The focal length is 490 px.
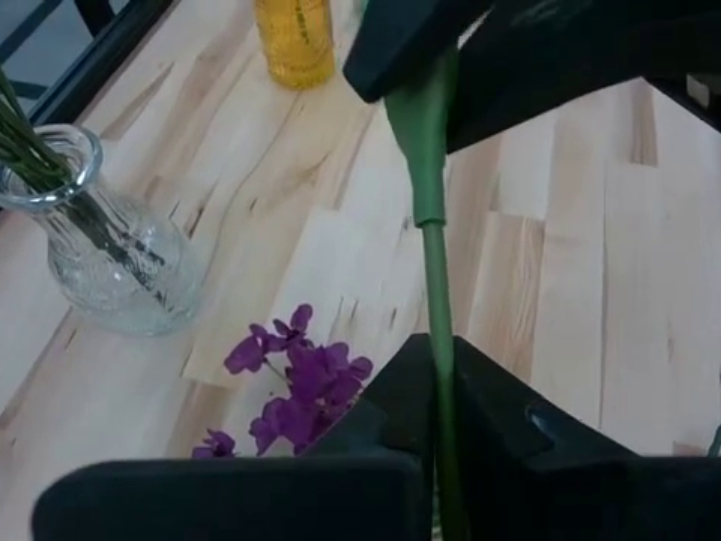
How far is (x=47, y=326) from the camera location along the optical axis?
33.3cm

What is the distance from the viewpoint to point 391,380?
3.20 inches

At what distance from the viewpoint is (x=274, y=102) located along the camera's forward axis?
442mm

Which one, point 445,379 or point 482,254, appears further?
point 482,254

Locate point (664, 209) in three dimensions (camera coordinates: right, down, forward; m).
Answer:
(0.240, -0.048, 0.367)

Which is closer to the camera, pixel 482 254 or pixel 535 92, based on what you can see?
pixel 535 92

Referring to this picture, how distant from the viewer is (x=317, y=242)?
1.188 ft

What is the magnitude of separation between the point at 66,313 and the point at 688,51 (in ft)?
1.204

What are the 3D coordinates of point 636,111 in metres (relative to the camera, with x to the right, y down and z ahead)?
(0.249, -0.144, 0.424)

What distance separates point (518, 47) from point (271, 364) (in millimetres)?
249

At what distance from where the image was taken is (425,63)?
0.093 m

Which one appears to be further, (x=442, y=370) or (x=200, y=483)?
(x=442, y=370)

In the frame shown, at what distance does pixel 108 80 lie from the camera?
46.5 cm

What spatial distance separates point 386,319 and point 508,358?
0.084m

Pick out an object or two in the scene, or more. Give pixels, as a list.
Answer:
- bare stem (433,322)

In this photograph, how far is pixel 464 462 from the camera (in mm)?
82

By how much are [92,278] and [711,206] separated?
1.438 feet

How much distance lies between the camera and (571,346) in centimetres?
31.1
